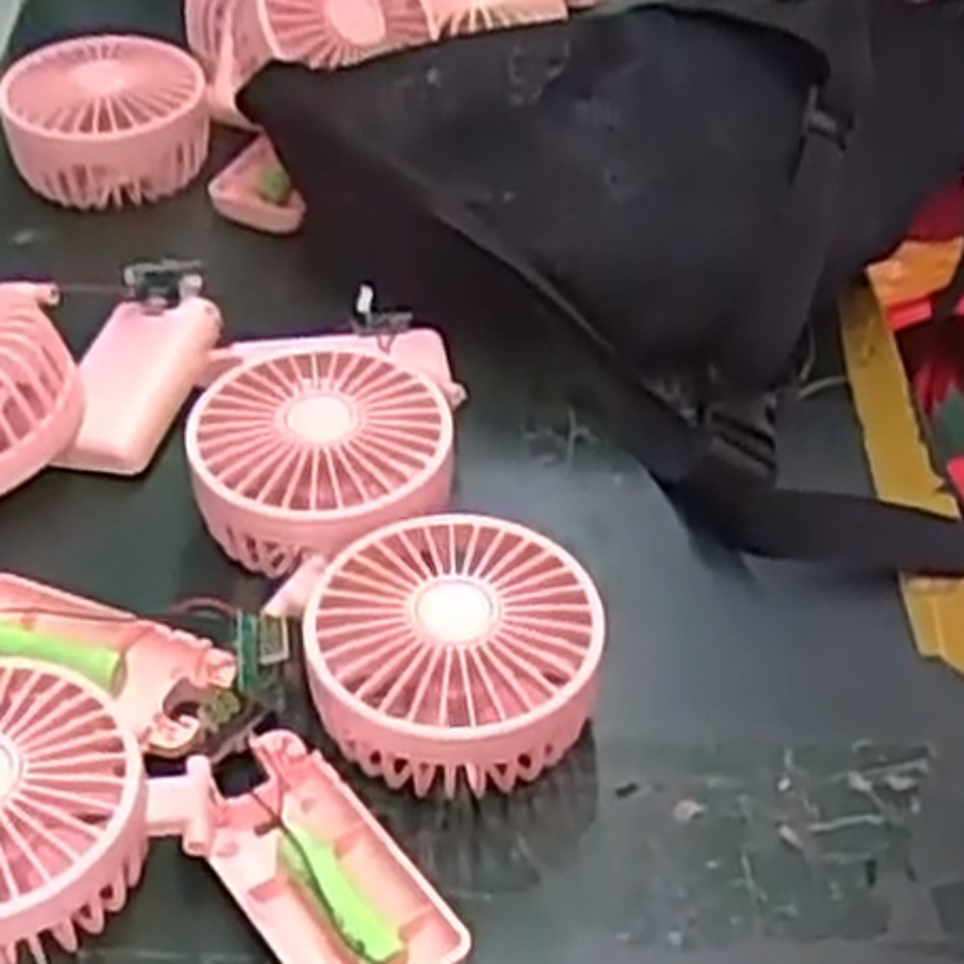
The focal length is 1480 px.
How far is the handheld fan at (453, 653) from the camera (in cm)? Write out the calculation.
Edges: (302, 653), (604, 653)
True size ~ 9.3 cm
Apparent size = 604 - 302 = 302 px
Depth = focal length * true size / apparent size = 1480 * 9.3 / 302 = 45.6 cm
